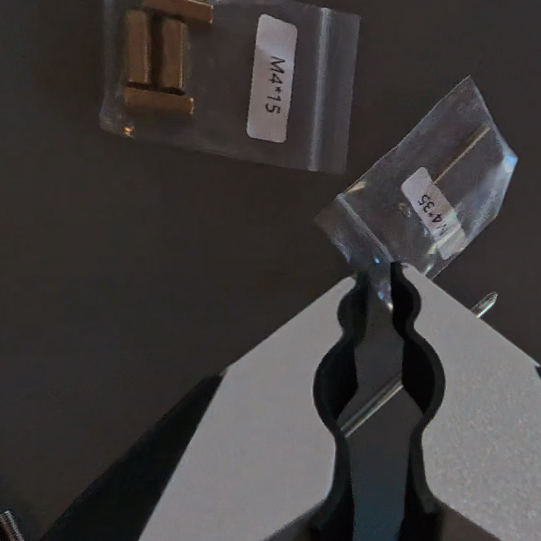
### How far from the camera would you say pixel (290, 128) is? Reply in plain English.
Pixel (290, 128) appears at a camera distance of 14.5 centimetres.

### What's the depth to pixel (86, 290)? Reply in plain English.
Along the camera's viewing axis, pixel (86, 290) is 14.3 centimetres out.

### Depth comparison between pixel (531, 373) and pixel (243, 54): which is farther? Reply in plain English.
Of pixel (531, 373) and pixel (243, 54), the one with the larger depth is pixel (243, 54).

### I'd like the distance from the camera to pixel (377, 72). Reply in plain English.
The distance from the camera to pixel (377, 72) is 14.7 centimetres.

